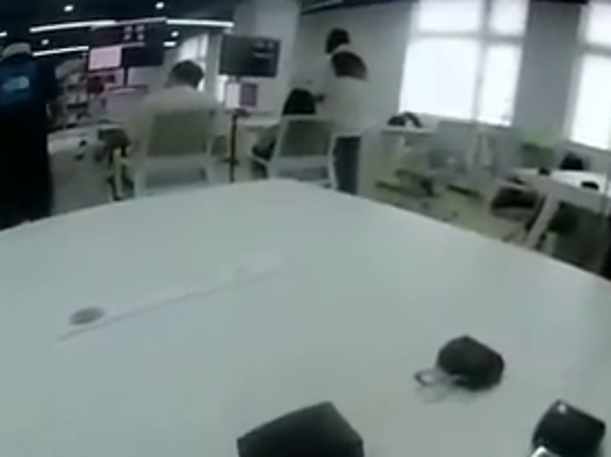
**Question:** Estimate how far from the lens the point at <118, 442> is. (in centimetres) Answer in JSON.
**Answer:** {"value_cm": 30.1}

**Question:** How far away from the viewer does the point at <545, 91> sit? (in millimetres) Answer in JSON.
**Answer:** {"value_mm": 4299}

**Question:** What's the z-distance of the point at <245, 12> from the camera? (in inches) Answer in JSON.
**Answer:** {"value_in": 239.7}

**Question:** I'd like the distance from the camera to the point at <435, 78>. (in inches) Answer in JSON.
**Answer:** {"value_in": 206.9}

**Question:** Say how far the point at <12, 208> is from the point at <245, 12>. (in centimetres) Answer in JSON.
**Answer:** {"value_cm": 480.4}

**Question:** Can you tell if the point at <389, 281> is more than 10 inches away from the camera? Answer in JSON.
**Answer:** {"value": true}

